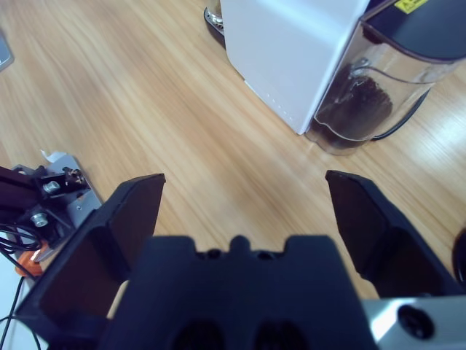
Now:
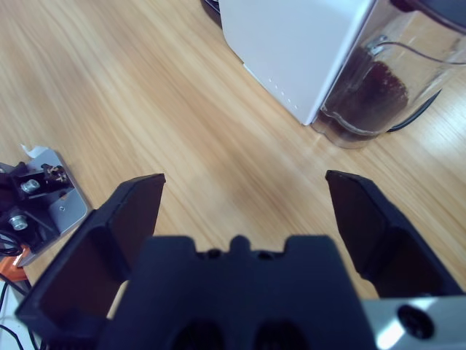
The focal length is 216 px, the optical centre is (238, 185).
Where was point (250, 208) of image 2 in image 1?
[250, 208]
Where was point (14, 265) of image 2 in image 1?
[31, 260]
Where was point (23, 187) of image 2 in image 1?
[45, 187]
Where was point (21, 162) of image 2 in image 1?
[41, 166]
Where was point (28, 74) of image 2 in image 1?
[47, 86]
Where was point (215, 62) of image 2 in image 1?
[219, 78]
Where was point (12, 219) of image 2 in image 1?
[34, 216]
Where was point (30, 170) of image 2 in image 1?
[49, 173]
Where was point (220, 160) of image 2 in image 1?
[223, 165]
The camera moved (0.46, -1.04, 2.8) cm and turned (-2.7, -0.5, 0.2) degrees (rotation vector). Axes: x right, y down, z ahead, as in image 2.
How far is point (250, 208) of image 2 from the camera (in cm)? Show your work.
Same point in image 1: (250, 208)
Lens distortion: small
Without the rotation = (250, 208) rotated by (2.7, 0.5, -0.2) degrees = (252, 198)
Disparity in y = 198 - 208 = -10 px
Pixels from centre = 198 - 185 = 13 px
Depth = (focal length * move down - pixels from centre * move ahead) / disparity = (216 * (-1.04) - 13 * 2.8) / (-10) = (-224.64 - 36.4) / (-10) = -261.04 / (-10) = 26.1 cm
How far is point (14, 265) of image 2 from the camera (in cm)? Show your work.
Same point in image 1: (31, 260)
Lens distortion: too large to triangulate
Depth by eye: about 23.8 cm
